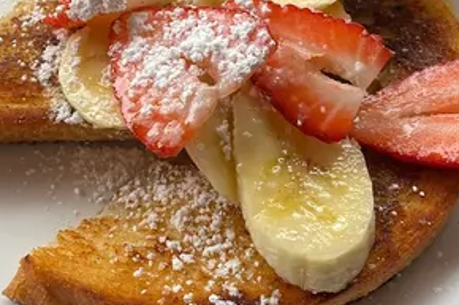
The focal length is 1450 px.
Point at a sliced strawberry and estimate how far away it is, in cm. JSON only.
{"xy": [181, 68], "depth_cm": 37.6}
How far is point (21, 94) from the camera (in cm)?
40.4
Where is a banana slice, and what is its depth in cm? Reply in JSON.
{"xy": [301, 198], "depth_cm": 36.6}
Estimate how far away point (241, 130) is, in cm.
37.6
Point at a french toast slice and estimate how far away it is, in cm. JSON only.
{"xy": [208, 237], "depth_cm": 37.9}
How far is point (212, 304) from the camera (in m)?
0.363
